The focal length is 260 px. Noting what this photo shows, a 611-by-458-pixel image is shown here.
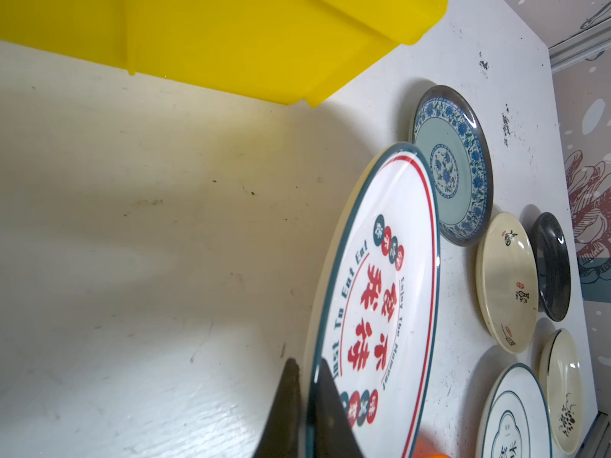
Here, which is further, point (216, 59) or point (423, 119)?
point (423, 119)

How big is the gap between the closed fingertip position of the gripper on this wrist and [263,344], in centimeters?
6.1

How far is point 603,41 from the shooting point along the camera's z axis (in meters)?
0.520

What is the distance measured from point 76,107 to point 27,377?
10.1 cm

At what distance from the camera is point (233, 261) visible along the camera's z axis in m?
0.142

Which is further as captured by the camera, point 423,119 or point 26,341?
point 423,119

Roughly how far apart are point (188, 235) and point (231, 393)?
3.18 inches

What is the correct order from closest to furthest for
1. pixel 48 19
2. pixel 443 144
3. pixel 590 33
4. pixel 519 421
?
pixel 48 19 → pixel 443 144 → pixel 519 421 → pixel 590 33

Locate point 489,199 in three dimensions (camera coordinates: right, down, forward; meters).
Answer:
(0.211, -0.032, 0.296)

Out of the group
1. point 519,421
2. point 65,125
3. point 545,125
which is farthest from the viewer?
point 545,125

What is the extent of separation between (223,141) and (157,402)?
12.4 centimetres

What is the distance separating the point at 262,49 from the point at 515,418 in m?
0.428

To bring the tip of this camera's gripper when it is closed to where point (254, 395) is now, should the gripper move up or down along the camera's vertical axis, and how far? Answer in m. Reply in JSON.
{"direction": "down", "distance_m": 0.037}

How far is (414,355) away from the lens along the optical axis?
0.684 feet

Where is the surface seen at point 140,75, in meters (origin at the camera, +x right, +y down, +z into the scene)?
(-0.080, -0.069, 0.122)

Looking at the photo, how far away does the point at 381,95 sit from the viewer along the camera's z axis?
0.226 m

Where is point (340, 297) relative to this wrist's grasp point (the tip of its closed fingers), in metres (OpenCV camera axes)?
(0.018, -0.020, 0.025)

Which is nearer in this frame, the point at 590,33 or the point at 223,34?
the point at 223,34

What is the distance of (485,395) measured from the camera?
28.3 cm

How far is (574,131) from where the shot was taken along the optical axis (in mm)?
568

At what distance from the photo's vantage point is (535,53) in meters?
0.496

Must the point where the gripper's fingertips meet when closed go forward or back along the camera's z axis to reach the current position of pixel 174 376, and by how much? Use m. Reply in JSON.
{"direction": "forward", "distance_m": 0.028}

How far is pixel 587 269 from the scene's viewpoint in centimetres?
56.1

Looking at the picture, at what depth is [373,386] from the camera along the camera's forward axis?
172mm

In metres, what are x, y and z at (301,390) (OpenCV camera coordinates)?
(-0.001, 0.045, 0.077)

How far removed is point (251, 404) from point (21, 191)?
138 millimetres

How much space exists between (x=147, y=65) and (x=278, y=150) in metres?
0.076
